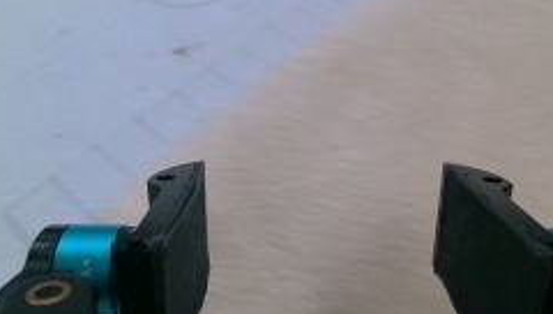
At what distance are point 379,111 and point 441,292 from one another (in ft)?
0.256

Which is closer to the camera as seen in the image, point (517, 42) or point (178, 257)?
point (178, 257)

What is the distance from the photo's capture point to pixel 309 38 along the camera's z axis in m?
0.232

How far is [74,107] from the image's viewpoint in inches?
7.96

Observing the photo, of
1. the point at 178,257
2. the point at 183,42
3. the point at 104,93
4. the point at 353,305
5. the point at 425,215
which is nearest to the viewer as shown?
the point at 178,257

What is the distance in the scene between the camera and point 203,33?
9.18 inches

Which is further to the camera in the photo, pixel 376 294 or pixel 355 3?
pixel 355 3

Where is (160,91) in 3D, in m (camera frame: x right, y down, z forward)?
(-0.048, -0.027, 0.209)

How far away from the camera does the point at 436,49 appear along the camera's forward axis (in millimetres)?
228

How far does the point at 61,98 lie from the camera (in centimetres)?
20.5

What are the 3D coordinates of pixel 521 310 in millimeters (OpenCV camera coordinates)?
(36, 23, 73)

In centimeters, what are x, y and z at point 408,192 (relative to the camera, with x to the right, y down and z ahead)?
(4.7, 1.3, 17.7)

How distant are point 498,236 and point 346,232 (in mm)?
88

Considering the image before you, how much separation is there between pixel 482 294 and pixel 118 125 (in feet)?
0.499

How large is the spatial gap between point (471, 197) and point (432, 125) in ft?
0.368

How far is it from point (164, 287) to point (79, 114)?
5.74 inches

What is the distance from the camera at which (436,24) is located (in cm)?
24.0

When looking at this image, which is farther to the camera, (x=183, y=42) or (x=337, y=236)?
(x=183, y=42)

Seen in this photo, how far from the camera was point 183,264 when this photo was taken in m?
0.082

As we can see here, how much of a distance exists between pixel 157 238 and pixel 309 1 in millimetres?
201

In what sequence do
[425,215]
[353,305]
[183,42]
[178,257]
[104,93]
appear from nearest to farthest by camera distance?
1. [178,257]
2. [353,305]
3. [425,215]
4. [104,93]
5. [183,42]

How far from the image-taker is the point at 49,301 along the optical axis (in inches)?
2.56

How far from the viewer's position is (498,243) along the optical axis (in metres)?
0.080
